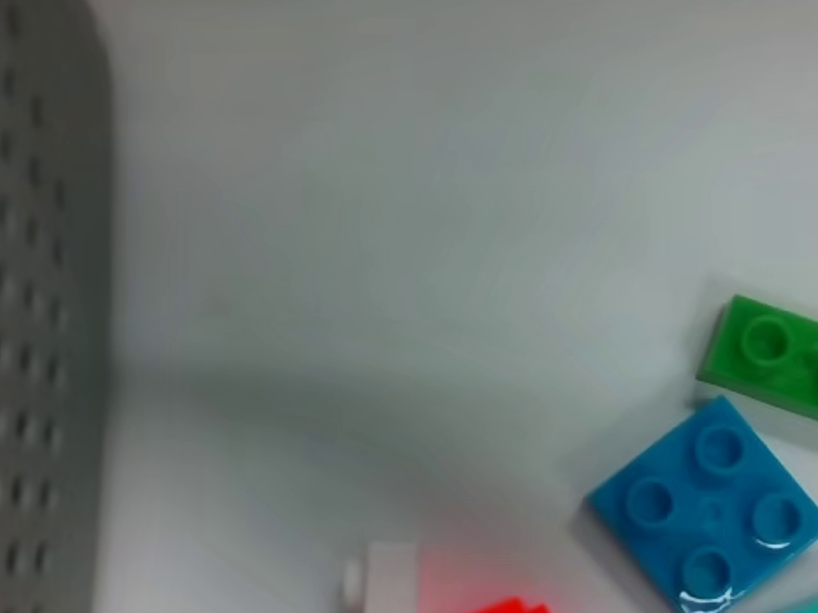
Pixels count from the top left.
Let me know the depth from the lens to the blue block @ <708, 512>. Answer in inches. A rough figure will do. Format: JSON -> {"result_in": 8}
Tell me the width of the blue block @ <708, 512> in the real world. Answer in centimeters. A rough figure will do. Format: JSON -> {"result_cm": 3}
